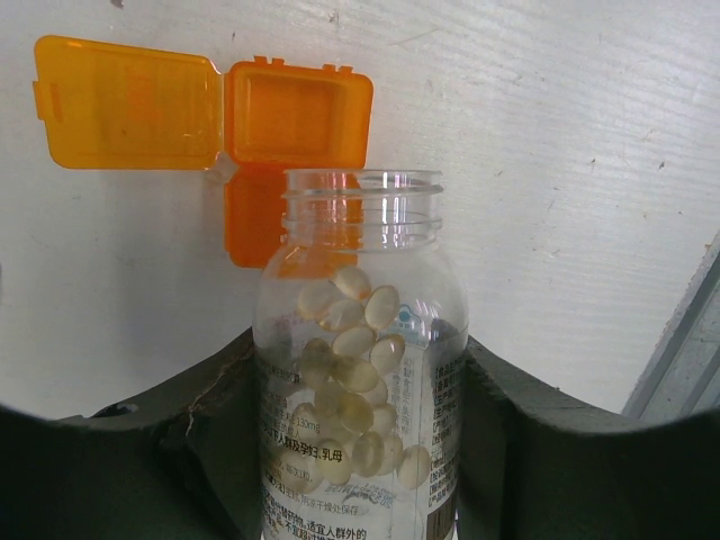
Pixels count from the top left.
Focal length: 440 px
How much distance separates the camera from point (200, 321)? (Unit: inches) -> approximately 6.4 in
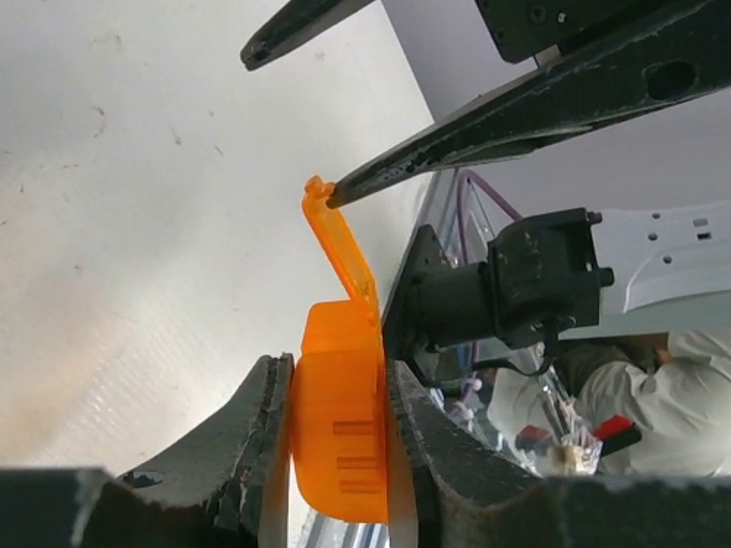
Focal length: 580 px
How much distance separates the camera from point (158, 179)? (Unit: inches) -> approximately 10.3 in
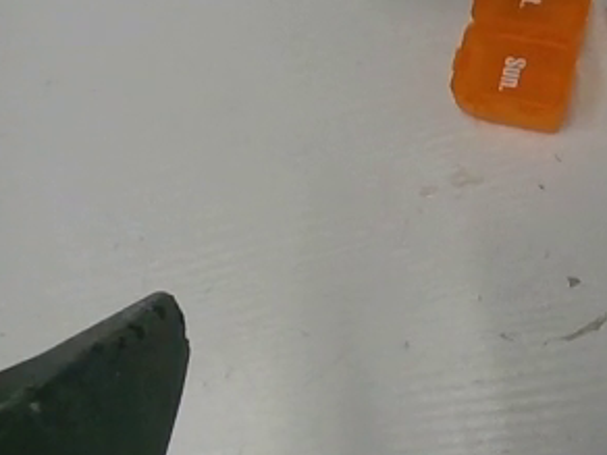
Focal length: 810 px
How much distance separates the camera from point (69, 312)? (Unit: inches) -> approximately 12.4 in
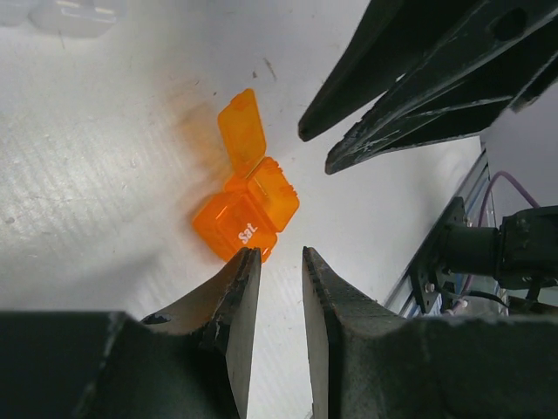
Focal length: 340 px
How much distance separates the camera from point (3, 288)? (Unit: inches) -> approximately 4.8 in
